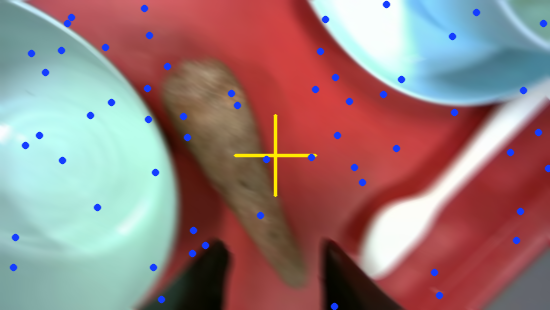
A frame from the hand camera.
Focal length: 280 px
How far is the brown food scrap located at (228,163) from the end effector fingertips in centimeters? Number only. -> 4.0
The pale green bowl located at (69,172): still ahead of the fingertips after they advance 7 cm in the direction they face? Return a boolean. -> false
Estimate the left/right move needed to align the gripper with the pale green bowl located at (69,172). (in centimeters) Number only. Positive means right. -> -9.5
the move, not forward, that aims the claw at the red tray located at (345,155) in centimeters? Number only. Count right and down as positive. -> (+3.9, -0.5)
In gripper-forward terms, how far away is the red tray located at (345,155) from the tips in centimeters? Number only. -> 6.7
